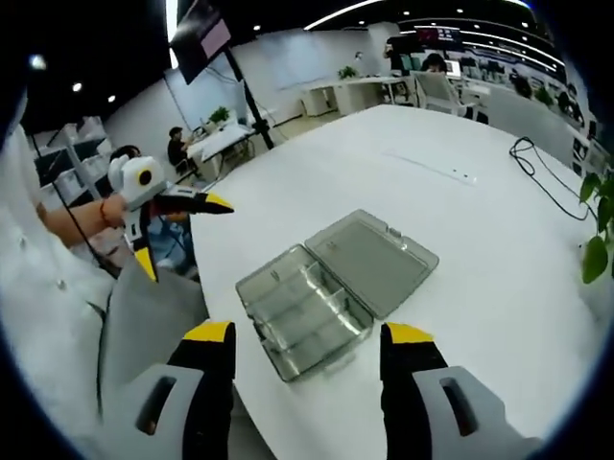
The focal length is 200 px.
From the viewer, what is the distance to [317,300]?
0.886ft

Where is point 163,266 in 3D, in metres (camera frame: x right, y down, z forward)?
(-0.664, 0.153, 0.758)

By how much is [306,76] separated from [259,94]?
51.84 inches

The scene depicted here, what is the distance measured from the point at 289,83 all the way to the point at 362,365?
5398 millimetres

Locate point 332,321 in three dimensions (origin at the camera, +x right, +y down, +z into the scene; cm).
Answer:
(3.2, 11.2, 24.1)

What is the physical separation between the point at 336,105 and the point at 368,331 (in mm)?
5152

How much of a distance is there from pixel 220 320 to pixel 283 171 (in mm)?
469

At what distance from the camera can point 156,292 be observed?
261 mm

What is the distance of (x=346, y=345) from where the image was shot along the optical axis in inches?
6.91

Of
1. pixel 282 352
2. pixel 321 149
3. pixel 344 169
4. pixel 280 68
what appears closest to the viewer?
pixel 282 352

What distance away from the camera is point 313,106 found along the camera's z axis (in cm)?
409.1

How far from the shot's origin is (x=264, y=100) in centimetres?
397.0

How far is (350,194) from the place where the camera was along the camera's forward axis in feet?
1.386

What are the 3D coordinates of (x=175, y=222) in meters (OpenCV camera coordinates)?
(-0.731, -0.062, 0.951)

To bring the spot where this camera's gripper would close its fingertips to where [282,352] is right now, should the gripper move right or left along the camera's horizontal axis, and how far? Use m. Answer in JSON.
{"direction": "left", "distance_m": 0.035}

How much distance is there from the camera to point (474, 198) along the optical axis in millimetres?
303

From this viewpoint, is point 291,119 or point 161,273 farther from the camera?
point 291,119

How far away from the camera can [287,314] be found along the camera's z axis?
0.266 metres

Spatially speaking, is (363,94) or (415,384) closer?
(415,384)

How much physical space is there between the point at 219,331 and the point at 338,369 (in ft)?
0.495

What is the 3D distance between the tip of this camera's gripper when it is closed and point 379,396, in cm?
13.9

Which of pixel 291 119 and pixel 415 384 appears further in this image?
pixel 291 119

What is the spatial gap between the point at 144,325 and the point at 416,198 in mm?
516

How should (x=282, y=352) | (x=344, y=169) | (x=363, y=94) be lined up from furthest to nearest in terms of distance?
(x=363, y=94) → (x=344, y=169) → (x=282, y=352)

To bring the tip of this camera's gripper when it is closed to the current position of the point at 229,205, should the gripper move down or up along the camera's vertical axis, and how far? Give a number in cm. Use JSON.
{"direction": "up", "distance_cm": 10.4}

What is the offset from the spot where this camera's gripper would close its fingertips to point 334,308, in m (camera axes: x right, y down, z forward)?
(0.032, 0.036, 0.128)

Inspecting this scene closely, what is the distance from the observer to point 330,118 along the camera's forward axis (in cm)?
383.1
